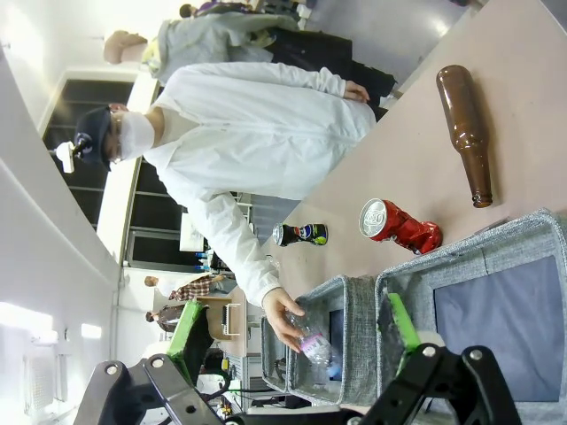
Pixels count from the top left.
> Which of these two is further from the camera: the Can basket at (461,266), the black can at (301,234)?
The black can is farther.
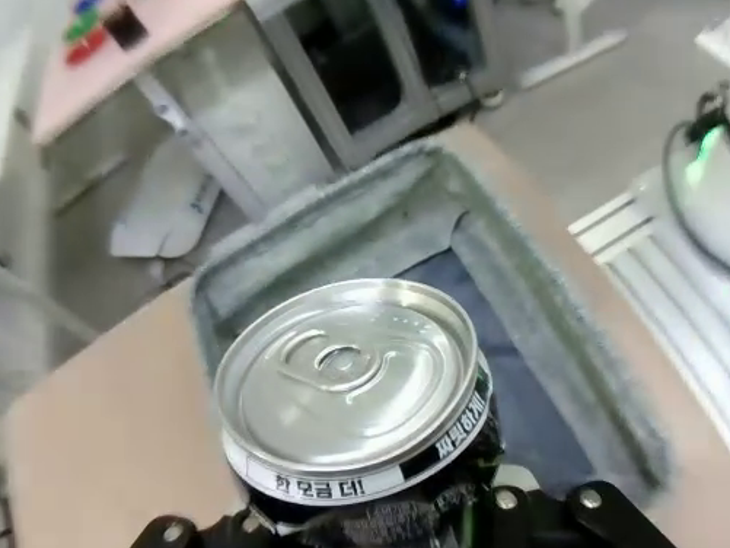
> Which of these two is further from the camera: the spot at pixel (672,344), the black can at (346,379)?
The spot at pixel (672,344) is farther.
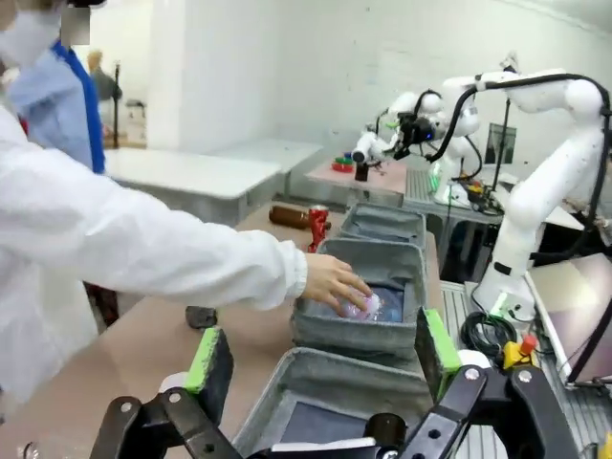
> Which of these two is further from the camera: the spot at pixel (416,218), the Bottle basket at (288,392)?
The spot at pixel (416,218) is farther.
